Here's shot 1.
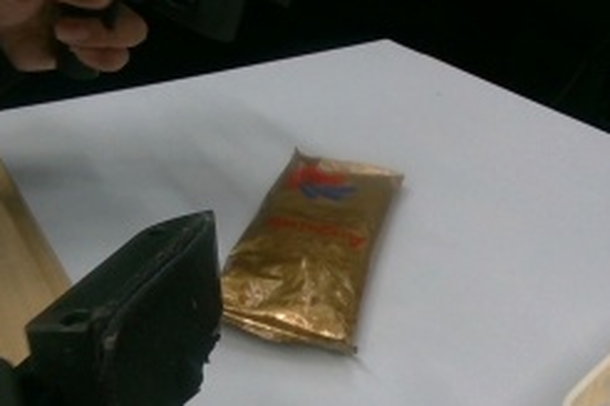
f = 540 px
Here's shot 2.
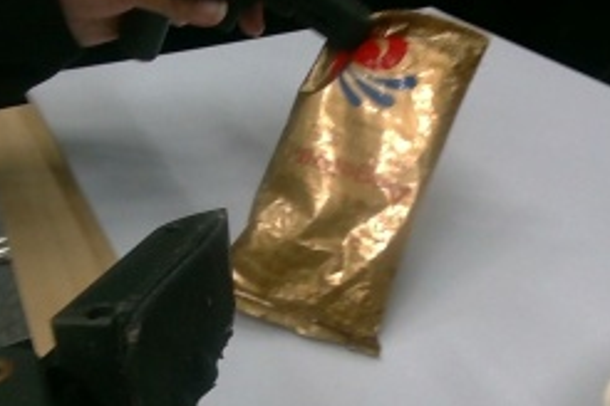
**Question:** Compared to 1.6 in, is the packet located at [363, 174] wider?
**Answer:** yes

